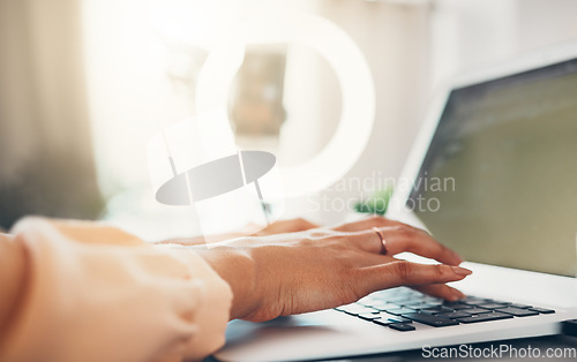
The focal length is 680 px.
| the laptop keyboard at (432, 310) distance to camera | 530 millimeters |
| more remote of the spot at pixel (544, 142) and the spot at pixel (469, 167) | the spot at pixel (469, 167) |
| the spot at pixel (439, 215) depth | 767 millimeters |
